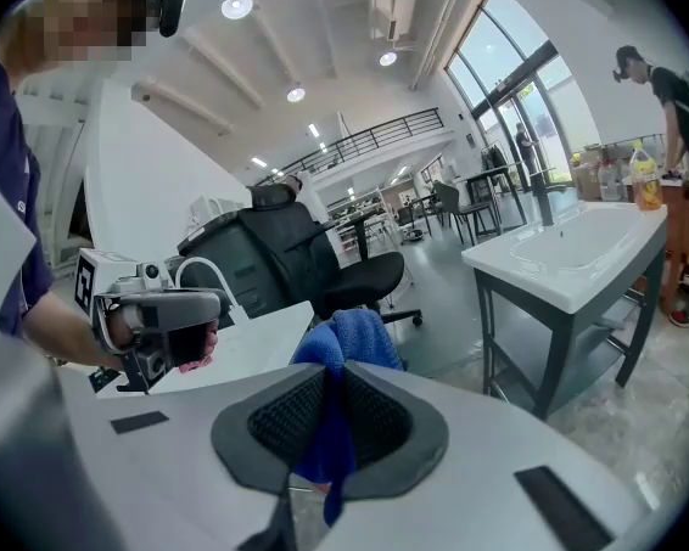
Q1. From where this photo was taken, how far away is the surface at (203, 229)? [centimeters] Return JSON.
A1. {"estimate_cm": 79.0}

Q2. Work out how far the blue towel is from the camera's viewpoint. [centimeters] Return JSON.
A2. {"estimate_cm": 10.4}

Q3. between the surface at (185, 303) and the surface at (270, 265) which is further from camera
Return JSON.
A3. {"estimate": "surface at (270, 265)"}

